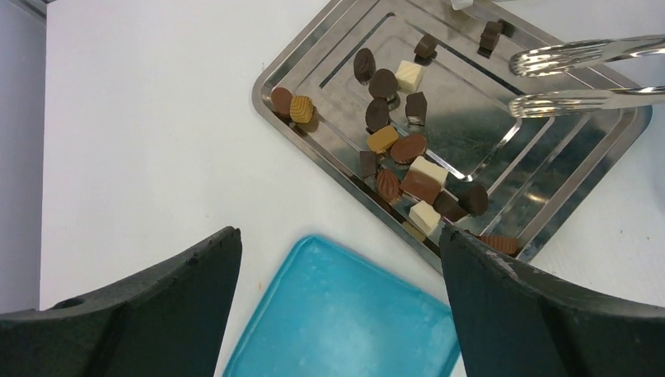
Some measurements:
**Question:** Find the depth of the spot at pixel (x=533, y=226). I need it in cm.
**Answer:** 32.1cm

**Question:** Need to know if the spot at pixel (x=54, y=202) is further from the camera than the spot at pixel (x=338, y=252). True or false?
**Answer:** true

**Question:** How far is it from the spot at pixel (x=338, y=252) over to the spot at pixel (x=54, y=202) in cm?
**Answer:** 38.0cm

